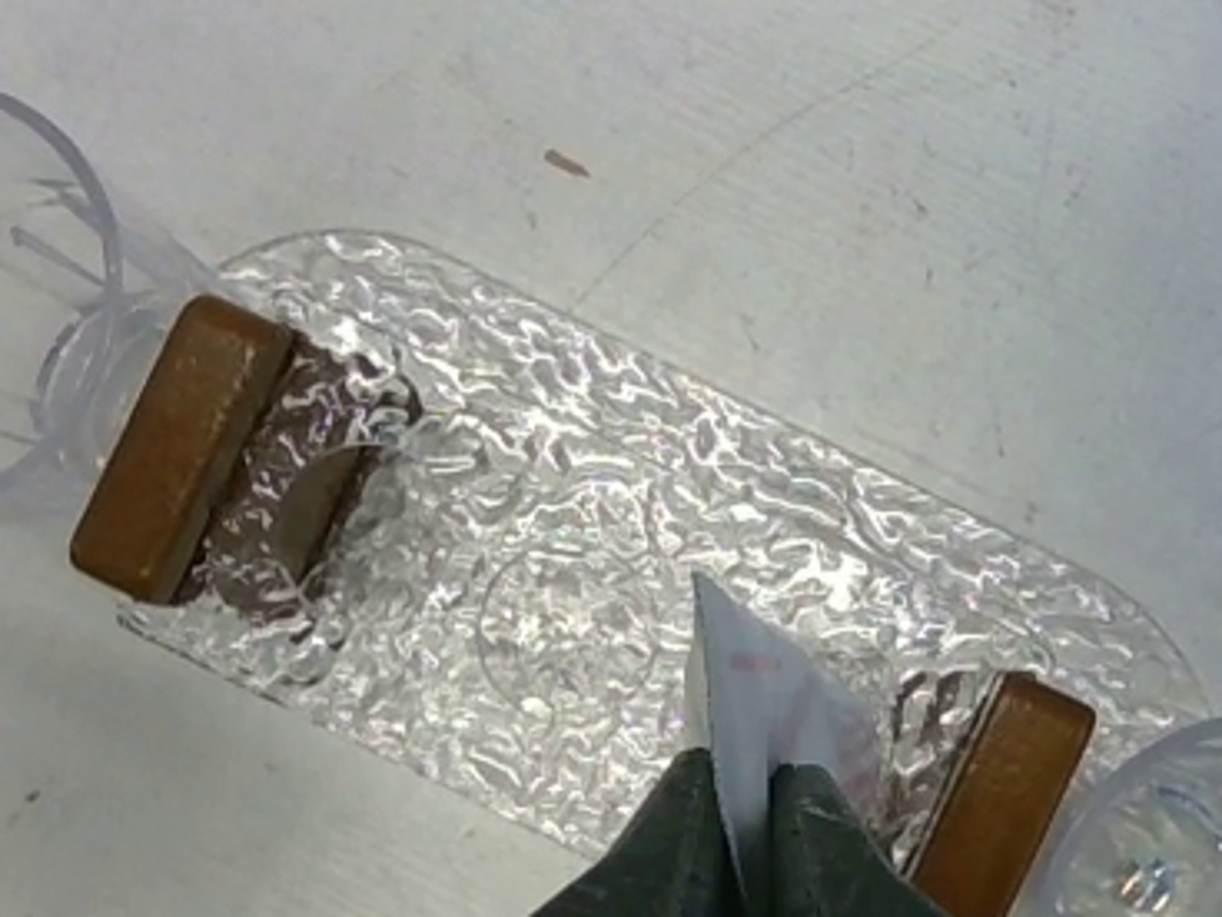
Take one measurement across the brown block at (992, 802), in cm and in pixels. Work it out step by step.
Physical size ≈ 2.0 cm
Edges: (949, 781), (1048, 829)
Size in pixels = √((1048 - 949)² + (829 - 781)²) = 110 px
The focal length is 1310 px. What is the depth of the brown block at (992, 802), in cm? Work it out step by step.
Distance = focal length × physical size / size in pixels = 1310 × 2.0 / 110 = 23.8 cm
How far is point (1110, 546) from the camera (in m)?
0.321
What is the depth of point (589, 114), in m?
0.330
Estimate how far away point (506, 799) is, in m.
0.323
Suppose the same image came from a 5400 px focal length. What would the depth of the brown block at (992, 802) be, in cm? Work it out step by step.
Distance = focal length × physical size / size in pixels = 5400 × 2.0 / 110 = 98.2 cm
